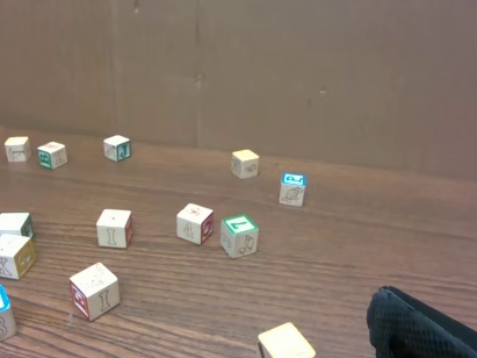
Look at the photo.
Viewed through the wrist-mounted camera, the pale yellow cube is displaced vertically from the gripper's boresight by 15cm down.
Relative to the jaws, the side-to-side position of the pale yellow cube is 7cm right.
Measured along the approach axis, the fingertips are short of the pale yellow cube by 11cm.
